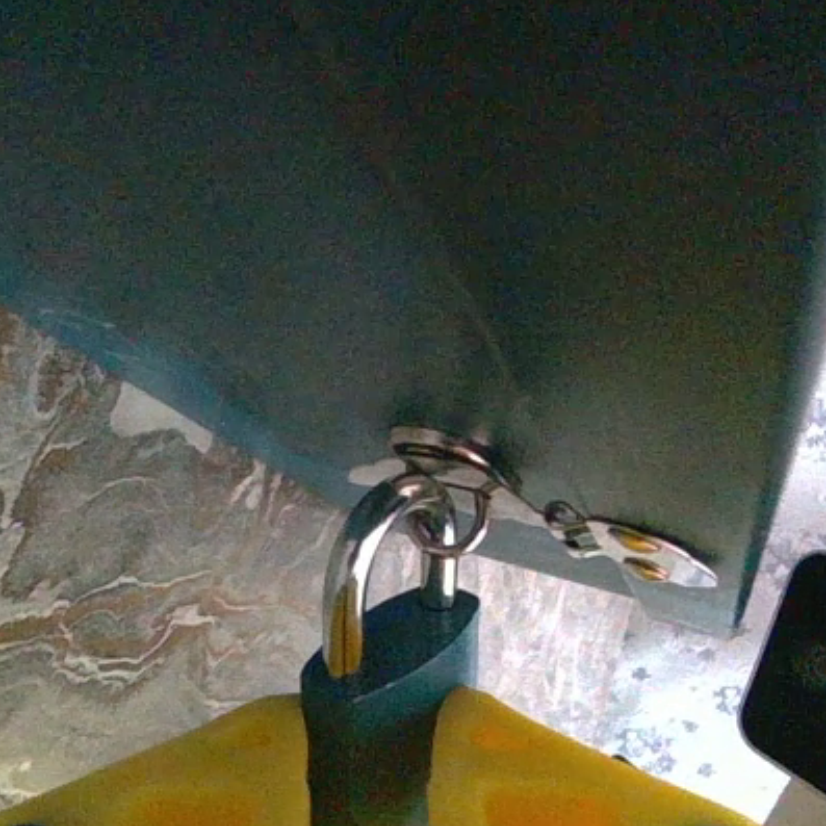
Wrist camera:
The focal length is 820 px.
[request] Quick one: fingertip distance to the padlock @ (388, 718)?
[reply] 0.8 cm
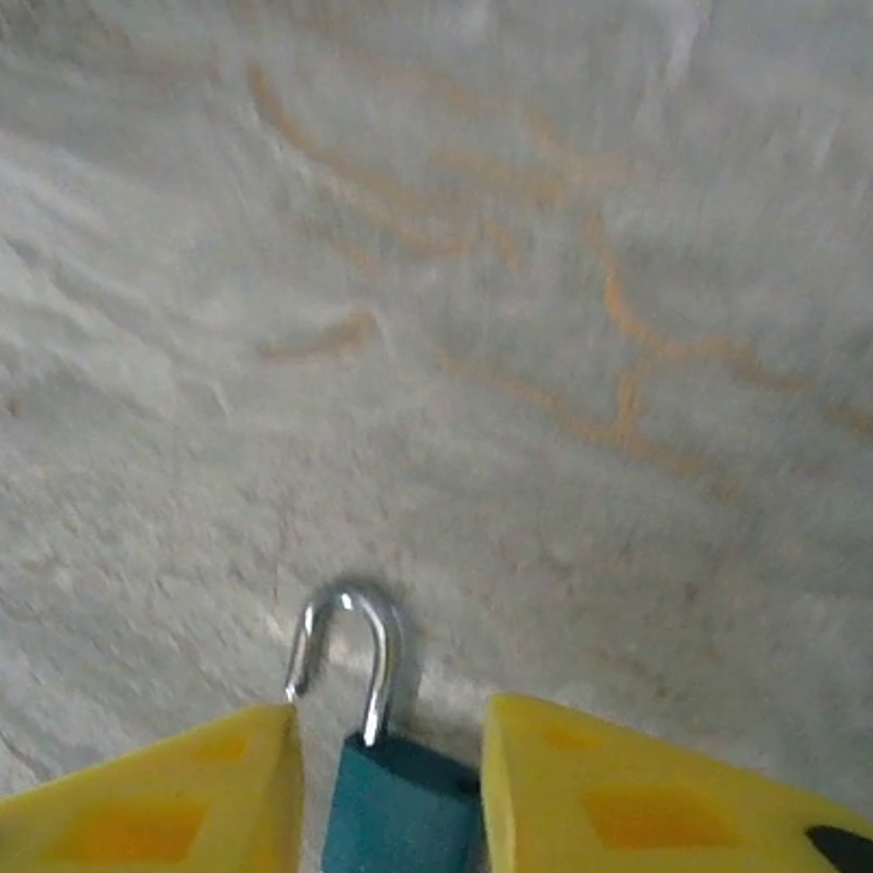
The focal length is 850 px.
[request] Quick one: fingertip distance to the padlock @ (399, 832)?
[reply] 4.6 cm
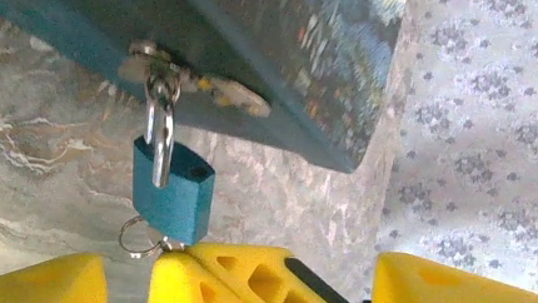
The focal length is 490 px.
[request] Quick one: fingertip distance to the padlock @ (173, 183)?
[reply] 4.1 cm
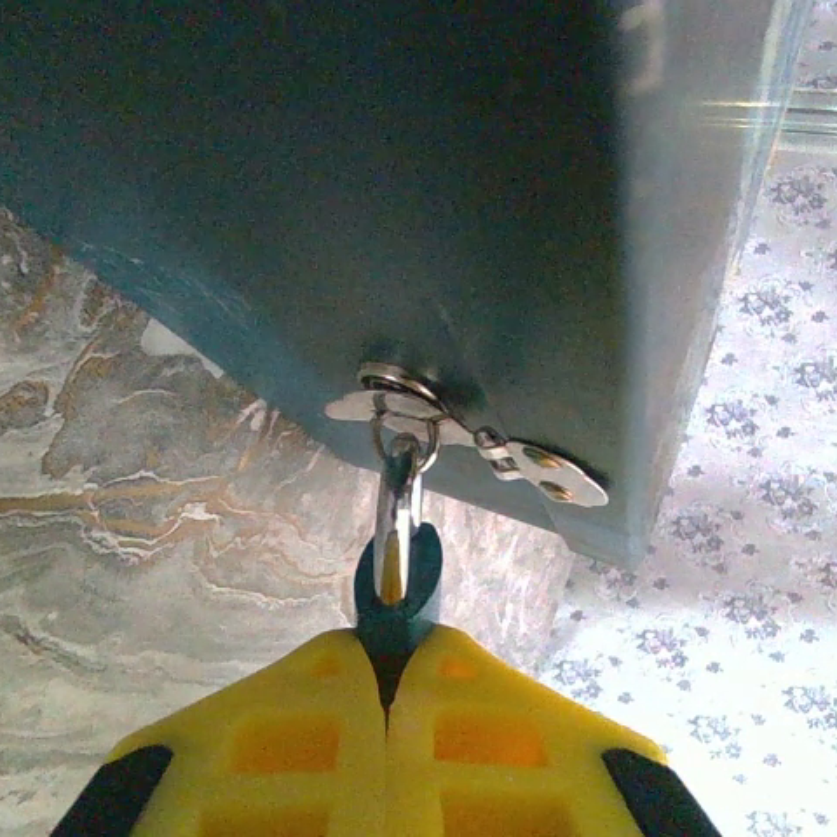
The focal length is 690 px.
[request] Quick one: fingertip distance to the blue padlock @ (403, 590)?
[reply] 1.4 cm
